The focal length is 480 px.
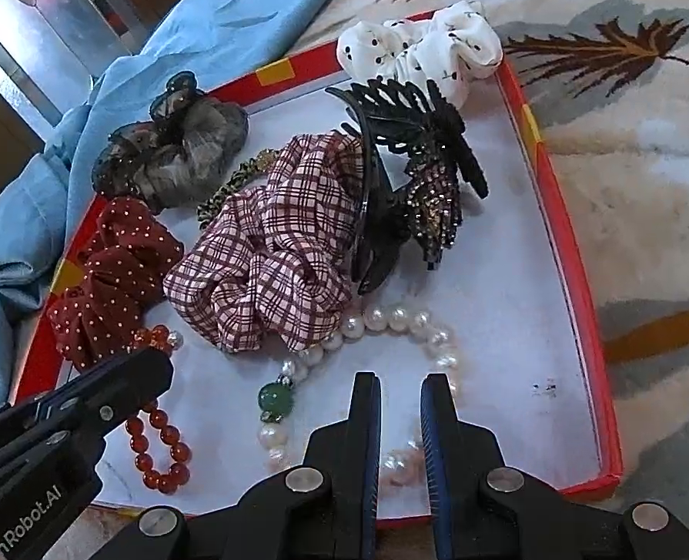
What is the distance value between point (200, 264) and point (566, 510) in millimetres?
149

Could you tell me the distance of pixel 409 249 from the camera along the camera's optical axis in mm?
179

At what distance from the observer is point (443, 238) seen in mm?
160

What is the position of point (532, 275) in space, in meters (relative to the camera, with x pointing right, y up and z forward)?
(0.063, 0.001, 0.150)

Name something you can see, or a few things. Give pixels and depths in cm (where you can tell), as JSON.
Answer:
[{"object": "white pearl bracelet", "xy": [392, 322]}, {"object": "red-rimmed white tray", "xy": [570, 240], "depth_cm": 12.4}]

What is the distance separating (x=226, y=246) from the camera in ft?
0.571

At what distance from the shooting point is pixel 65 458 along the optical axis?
0.103 metres

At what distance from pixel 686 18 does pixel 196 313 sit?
0.301 m

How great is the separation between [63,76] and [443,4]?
0.882m

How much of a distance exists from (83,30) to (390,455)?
107.9 cm

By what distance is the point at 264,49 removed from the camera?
0.370 metres

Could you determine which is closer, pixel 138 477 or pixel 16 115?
pixel 138 477

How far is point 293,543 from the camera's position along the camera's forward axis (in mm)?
67

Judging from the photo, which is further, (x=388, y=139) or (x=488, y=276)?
(x=388, y=139)

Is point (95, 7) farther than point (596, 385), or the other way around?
point (95, 7)

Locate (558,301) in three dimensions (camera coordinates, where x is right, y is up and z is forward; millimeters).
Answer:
(68, -7, 141)

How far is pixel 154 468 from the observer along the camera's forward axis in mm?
170

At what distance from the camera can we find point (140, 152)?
250 millimetres
